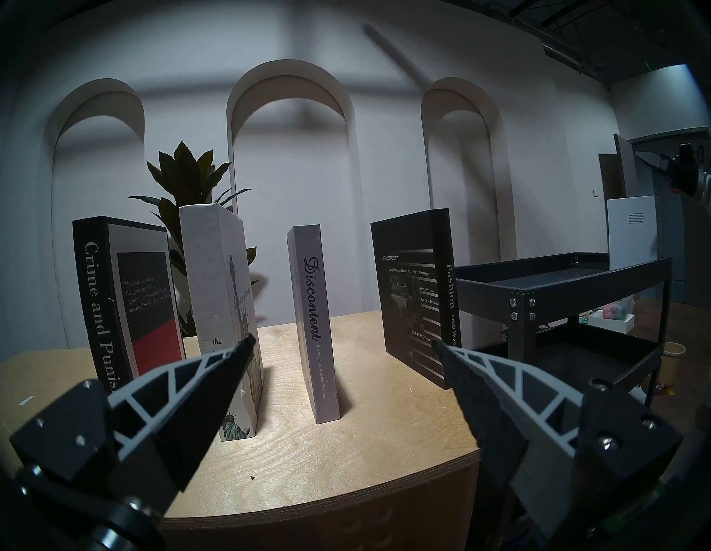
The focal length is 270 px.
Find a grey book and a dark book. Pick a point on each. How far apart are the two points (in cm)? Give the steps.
Grey book: pixel (302, 238), depth: about 29.6 cm
Dark book: pixel (413, 243), depth: about 38.2 cm
Gap in the image plane: about 14.3 cm
Depth gap = 38.2 - 29.6 = 8.6 cm
Straight-line distance = sqrt(gap in the image plane^2 + depth gap^2) = sqrt(14.3^2 + 8.6^2) = 16.7 cm
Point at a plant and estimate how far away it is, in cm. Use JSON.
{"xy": [188, 178], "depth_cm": 119.4}
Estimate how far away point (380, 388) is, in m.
0.390
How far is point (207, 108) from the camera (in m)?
1.444
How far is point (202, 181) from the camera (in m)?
1.263
